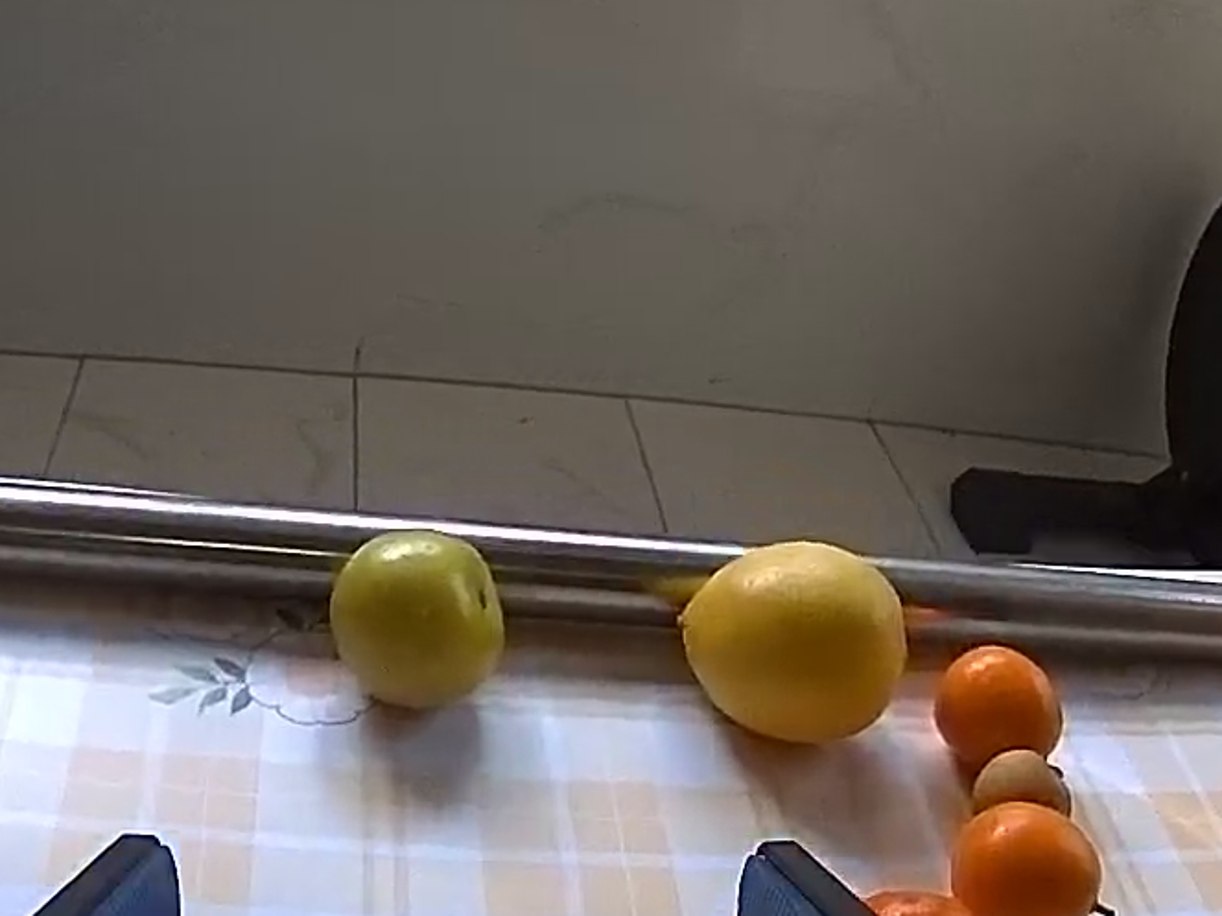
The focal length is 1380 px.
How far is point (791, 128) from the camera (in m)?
1.342
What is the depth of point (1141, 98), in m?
1.323
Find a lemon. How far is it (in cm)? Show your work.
Position in the image: (800, 629)
Endpoints: (684, 642), (904, 642)
Size in the image = 904 - 684 = 220 px
Actual size ≈ 6.1 cm
Depth = focal length · actual size / size in the image = 1380 · 6.1 / 220 = 38.3 cm
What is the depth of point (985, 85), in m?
1.316
